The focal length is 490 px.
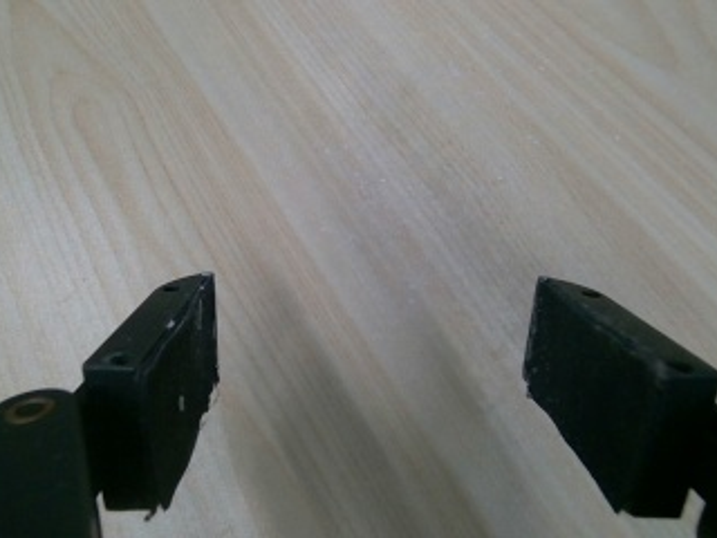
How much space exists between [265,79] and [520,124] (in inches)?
3.25

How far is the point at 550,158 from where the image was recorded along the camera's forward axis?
0.502 feet

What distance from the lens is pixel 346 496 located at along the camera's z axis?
4.87 inches

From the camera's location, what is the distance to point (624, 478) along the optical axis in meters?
0.073

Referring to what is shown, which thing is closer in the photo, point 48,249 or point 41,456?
point 41,456

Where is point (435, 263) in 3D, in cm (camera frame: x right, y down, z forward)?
(2.2, -0.2, 14.2)

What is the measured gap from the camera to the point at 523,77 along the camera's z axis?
0.526 feet

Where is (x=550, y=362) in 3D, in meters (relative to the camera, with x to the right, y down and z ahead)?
(0.034, 0.017, 0.091)

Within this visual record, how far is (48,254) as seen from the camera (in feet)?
0.451

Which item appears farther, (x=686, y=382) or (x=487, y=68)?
(x=487, y=68)

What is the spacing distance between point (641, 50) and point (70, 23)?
0.631ft

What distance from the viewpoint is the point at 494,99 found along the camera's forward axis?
15.8 cm

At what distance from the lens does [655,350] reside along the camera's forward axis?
2.79 inches

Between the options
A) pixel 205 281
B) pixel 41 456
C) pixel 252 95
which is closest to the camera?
pixel 41 456

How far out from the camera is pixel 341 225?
14.4 cm

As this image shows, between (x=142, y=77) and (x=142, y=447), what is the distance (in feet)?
0.435

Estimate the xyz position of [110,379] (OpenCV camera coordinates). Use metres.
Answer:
(-0.033, 0.015, 0.062)

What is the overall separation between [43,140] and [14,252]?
0.038 meters

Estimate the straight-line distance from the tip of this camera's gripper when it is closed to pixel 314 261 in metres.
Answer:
0.032

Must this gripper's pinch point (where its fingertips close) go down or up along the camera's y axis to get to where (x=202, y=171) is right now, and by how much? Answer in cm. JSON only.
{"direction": "up", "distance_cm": 3.6}

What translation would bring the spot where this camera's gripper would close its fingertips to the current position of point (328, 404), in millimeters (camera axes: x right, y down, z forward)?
(-9, 30, 17)

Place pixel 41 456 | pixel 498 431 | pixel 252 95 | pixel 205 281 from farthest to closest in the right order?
pixel 252 95
pixel 498 431
pixel 205 281
pixel 41 456

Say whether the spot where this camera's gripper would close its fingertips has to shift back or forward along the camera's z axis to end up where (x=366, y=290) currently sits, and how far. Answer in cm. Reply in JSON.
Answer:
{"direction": "forward", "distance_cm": 2.6}

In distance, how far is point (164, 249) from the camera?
0.458ft

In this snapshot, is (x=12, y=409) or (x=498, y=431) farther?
(x=498, y=431)

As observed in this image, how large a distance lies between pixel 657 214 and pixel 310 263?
0.339 ft
